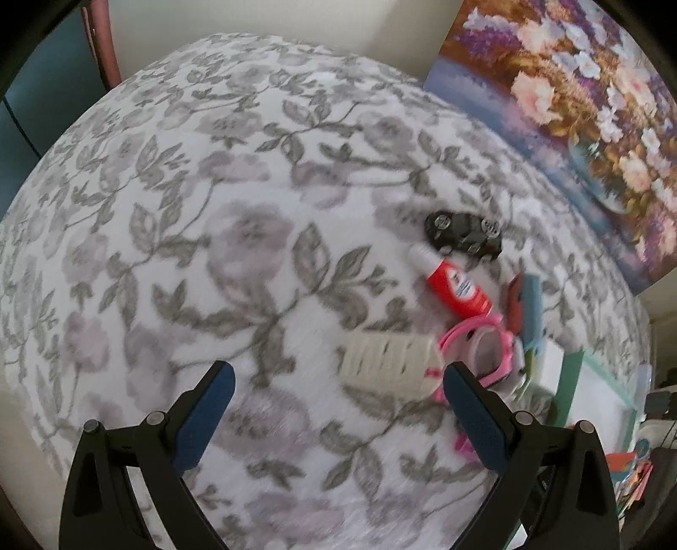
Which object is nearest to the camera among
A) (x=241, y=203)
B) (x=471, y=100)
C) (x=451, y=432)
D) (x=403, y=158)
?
(x=451, y=432)

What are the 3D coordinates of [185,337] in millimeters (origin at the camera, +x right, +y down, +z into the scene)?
(-101, 31, 149)

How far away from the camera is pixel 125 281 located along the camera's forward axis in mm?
151

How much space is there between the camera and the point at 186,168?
0.616 ft

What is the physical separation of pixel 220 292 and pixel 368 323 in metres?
0.102

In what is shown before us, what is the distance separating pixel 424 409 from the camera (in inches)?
6.28

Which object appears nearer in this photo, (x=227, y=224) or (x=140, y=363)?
(x=140, y=363)

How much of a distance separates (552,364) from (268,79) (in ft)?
1.461

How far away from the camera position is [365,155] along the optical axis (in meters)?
0.219

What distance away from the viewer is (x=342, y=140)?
22.1cm

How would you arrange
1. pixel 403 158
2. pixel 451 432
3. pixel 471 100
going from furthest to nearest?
pixel 471 100
pixel 403 158
pixel 451 432

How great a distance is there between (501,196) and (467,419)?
256mm

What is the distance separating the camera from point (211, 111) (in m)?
0.216

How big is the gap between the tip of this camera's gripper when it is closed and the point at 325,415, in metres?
0.048

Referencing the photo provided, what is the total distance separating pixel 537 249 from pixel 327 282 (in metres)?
0.235

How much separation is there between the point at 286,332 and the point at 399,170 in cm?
17.5

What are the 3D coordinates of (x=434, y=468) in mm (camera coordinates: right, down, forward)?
(71, 129, 147)

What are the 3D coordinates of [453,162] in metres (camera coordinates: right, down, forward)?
(0.127, -0.139, 0.238)

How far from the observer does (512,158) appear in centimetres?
26.9

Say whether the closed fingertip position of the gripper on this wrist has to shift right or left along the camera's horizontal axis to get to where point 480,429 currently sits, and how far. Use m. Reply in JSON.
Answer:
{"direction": "right", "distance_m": 0.050}

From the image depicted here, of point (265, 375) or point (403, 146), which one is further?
point (403, 146)

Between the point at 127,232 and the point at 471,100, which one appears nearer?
the point at 127,232

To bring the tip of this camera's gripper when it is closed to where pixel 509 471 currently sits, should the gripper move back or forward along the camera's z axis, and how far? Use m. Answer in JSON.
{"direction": "back", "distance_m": 0.087}

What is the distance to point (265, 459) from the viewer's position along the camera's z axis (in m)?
0.135

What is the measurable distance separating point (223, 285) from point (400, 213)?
0.147 metres

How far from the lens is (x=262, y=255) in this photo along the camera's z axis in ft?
0.573

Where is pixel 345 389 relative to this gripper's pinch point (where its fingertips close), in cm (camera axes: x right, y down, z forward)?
(0.6, 2.8, 2.7)
